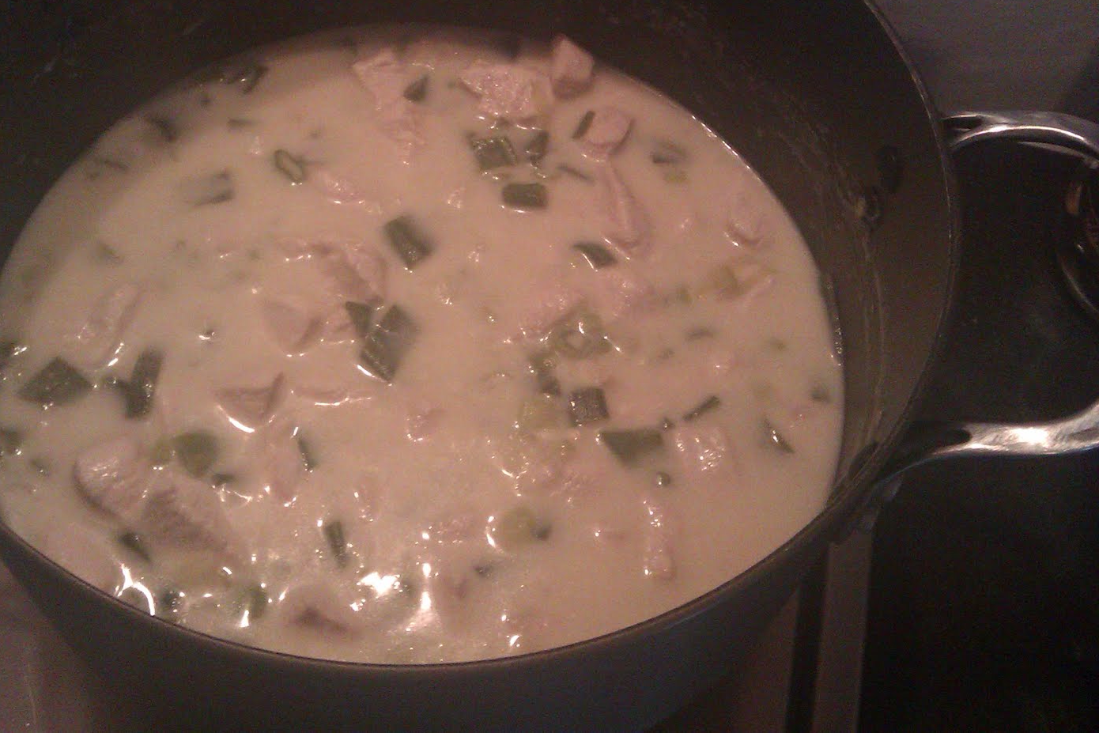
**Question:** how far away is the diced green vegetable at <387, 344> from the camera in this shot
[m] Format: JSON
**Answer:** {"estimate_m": 0.391}

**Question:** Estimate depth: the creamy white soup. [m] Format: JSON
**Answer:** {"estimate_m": 0.392}

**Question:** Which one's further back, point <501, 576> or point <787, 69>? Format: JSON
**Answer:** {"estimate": "point <787, 69>"}

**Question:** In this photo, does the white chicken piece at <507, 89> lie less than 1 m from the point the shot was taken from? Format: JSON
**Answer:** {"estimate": true}

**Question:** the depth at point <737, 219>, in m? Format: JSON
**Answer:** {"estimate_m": 0.430}

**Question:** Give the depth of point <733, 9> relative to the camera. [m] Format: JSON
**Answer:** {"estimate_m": 0.423}

